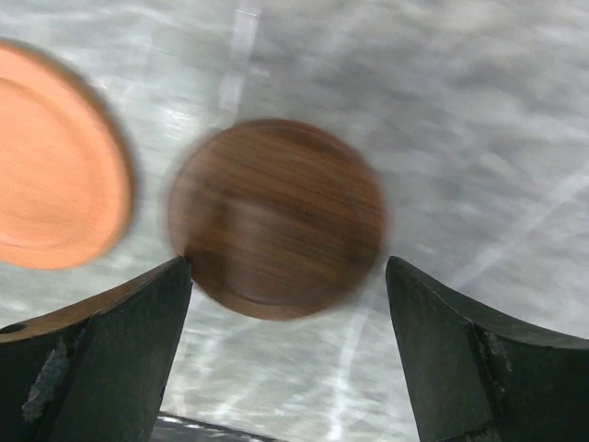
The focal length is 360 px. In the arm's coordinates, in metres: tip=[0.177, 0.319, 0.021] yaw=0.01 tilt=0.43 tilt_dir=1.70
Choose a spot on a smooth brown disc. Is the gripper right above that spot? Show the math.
Smooth brown disc: pixel (277, 223)
Where the gripper would land: (289, 258)
Error right in the image: about -0.005 m
Error up in the image: about 0.017 m
Image right, in the arm's axes = (cos(yaw), sin(yaw)) = (cos(0.01), sin(0.01)) = (1.000, 0.010)
Image up, in the arm's axes = (-sin(yaw), cos(yaw)) = (-0.010, 1.000)
Move = error right * image right + error up * image up = -0.005 * (1.000, 0.010) + 0.017 * (-0.010, 1.000) = (-0.005, 0.017) m
Target = tip + move = (0.177, 0.319) + (-0.005, 0.017) = (0.172, 0.336) m
Length of the move = sqrt((-0.005)^2 + 0.017^2) = 0.018 m
Lined up (within 0.02 m)? 0.018 < 0.02, so yes
